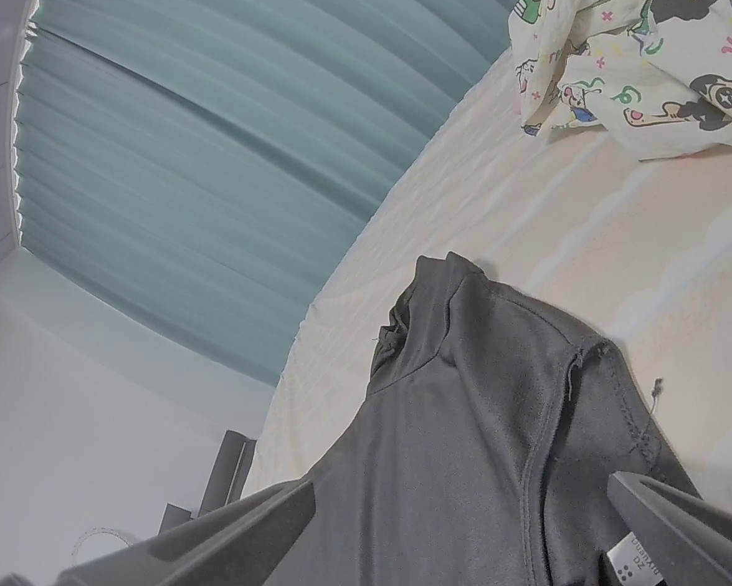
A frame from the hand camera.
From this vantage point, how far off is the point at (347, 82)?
It's 126.2 cm away.

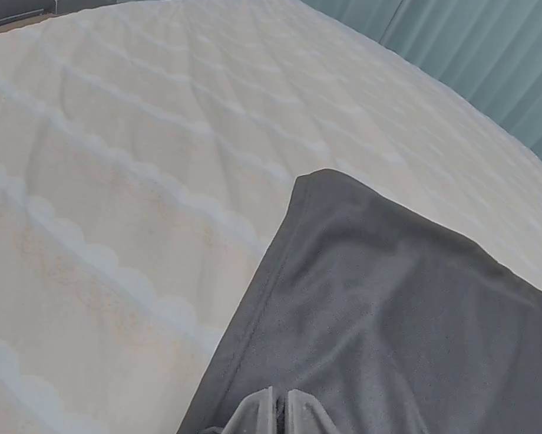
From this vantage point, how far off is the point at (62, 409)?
It's 10.9 cm away.

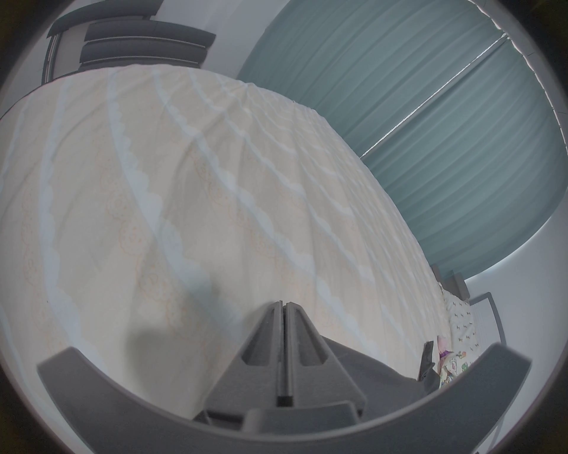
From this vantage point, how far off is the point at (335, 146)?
It's 53.5 cm away.

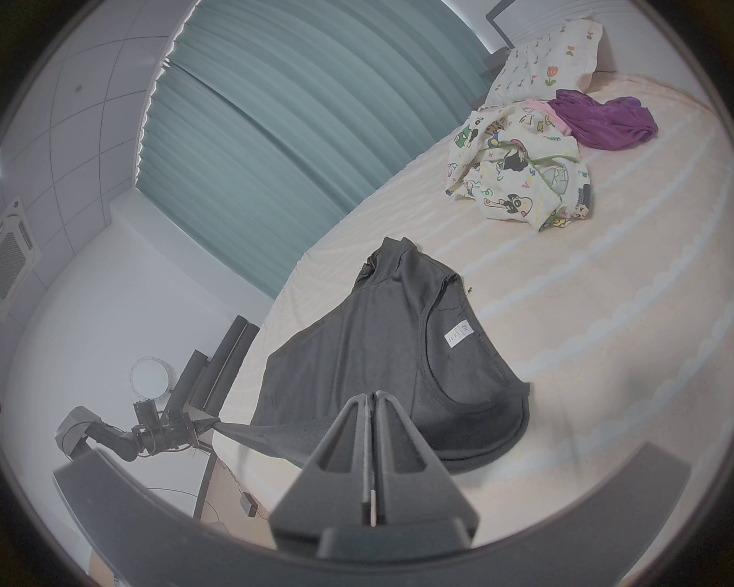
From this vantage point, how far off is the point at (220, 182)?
It's 146.5 cm away.

